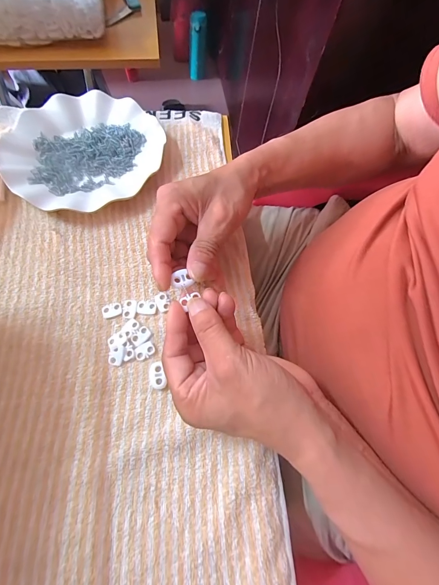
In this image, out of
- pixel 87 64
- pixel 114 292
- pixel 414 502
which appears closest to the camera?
pixel 414 502

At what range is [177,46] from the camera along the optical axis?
3.792 ft

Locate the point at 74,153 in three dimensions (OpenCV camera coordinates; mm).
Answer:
(-176, -169, 341)

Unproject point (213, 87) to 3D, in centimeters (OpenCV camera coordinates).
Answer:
(-2.8, -81.0, 111.8)

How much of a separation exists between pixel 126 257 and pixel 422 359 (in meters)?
0.263

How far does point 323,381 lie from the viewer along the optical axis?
10.64 inches

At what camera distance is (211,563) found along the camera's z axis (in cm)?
24.1

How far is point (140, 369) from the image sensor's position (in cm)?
27.9

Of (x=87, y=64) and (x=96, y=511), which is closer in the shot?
(x=96, y=511)

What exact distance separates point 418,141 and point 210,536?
414 millimetres

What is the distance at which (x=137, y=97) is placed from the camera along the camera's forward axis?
106.0 centimetres

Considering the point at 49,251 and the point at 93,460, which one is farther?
the point at 49,251

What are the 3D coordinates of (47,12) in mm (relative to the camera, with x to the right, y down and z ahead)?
(-245, -400, 378)

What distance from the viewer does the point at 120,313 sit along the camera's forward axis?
0.960 feet

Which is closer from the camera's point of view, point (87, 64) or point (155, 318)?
point (155, 318)

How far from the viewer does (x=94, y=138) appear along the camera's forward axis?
352 millimetres

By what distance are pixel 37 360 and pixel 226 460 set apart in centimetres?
18.3

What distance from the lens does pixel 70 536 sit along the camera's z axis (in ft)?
0.775

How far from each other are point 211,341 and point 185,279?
0.062 metres

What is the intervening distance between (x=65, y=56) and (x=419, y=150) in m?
0.511

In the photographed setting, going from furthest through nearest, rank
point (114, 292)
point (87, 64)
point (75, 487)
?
1. point (87, 64)
2. point (114, 292)
3. point (75, 487)

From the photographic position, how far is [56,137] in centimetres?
34.9

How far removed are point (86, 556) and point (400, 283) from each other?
0.298 meters
